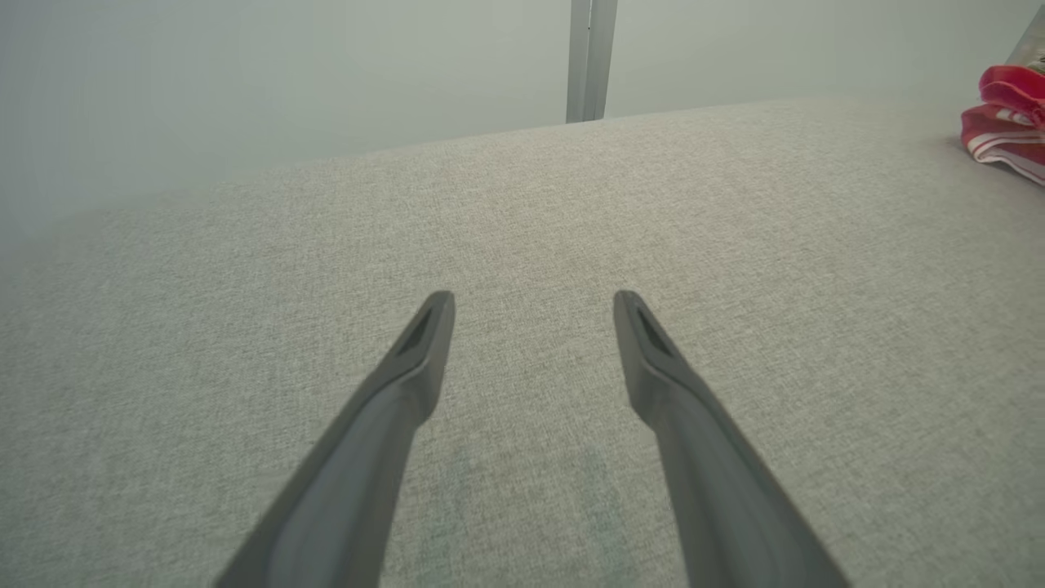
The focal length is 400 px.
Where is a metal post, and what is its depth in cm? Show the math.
Pixel: (590, 56)
Opposite edges: (569, 60), (610, 62)
Size in the image = √((610 − 569)² + (62 − 60)²) = 41 px
Actual size ≈ 6.9 cm
Distance = focal length × actual size ÷ size in the image = 400 × 6.9 ÷ 41 = 67.3 cm
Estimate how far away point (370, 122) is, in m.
0.589
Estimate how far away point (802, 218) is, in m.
0.238
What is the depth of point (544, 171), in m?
0.288
